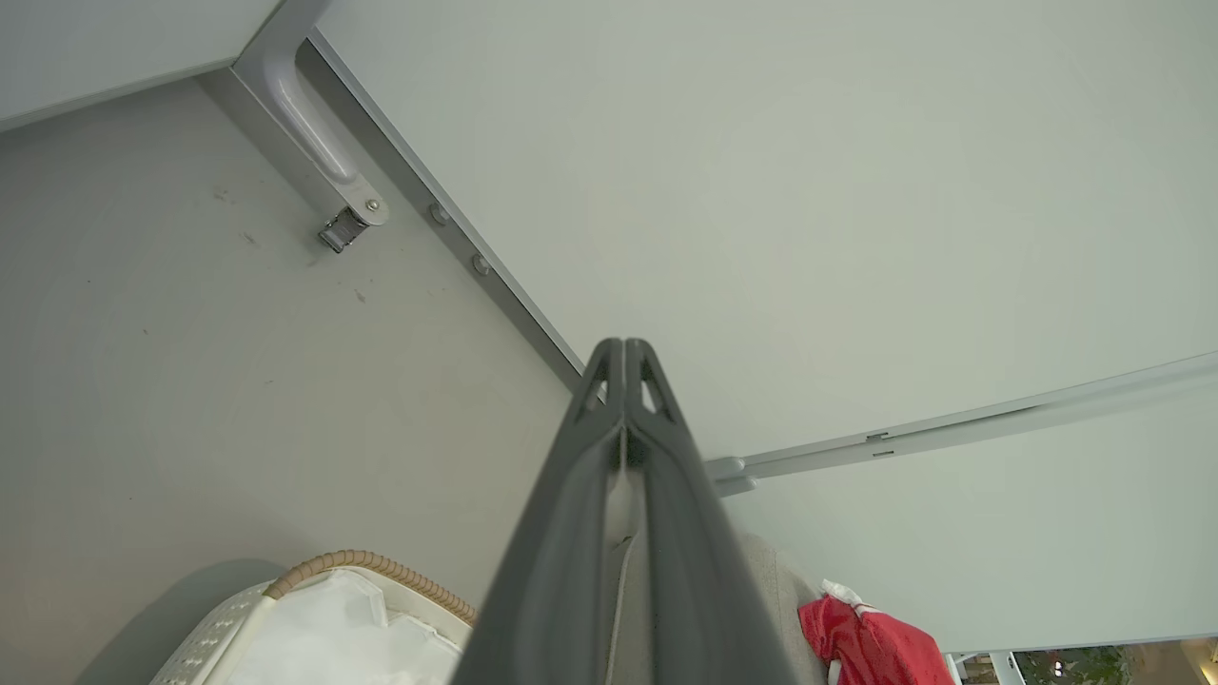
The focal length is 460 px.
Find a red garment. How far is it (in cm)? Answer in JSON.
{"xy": [886, 653], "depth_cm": 50.0}
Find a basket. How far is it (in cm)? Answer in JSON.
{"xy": [209, 653], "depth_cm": 25.9}
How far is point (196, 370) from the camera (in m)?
0.41
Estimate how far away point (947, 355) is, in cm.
68.0
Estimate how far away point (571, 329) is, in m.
0.77
